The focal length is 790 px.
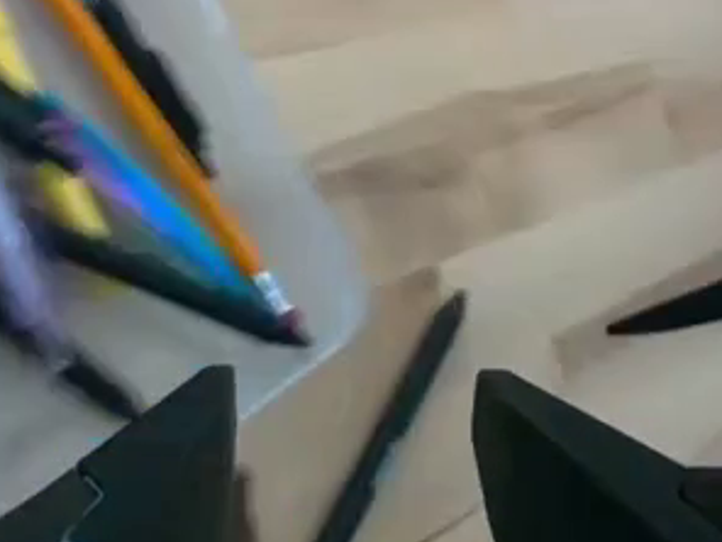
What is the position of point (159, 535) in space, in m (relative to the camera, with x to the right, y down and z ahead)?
(-0.017, 0.022, 0.063)

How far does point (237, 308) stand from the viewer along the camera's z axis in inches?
8.69

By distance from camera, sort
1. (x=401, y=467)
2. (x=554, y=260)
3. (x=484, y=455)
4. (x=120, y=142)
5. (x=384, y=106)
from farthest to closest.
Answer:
(x=554, y=260) > (x=384, y=106) > (x=401, y=467) > (x=120, y=142) > (x=484, y=455)

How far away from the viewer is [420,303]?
0.955ft

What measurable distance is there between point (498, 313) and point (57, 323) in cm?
17.2

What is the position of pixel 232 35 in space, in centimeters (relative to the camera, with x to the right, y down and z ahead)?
(-4.4, -8.1, 26.8)

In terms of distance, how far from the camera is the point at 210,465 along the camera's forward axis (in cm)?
8.2

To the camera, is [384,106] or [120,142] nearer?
[120,142]

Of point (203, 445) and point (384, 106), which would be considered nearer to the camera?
point (203, 445)

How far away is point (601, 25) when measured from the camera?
0.389m

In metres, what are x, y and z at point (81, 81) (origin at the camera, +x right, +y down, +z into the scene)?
(-0.084, -0.057, 0.229)

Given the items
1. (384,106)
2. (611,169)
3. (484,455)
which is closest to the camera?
(484,455)

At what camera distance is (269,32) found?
277mm

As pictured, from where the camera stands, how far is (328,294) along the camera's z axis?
26.9 centimetres

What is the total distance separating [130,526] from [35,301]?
0.136 m

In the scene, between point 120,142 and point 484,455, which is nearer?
point 484,455

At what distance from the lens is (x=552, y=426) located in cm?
8.7

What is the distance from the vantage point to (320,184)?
27.7 cm

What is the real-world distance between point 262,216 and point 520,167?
12.7 cm

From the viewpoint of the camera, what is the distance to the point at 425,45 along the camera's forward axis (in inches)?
12.58

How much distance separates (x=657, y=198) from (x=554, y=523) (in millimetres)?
330

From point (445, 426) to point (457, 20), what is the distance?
0.166 metres

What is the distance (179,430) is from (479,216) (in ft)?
0.811
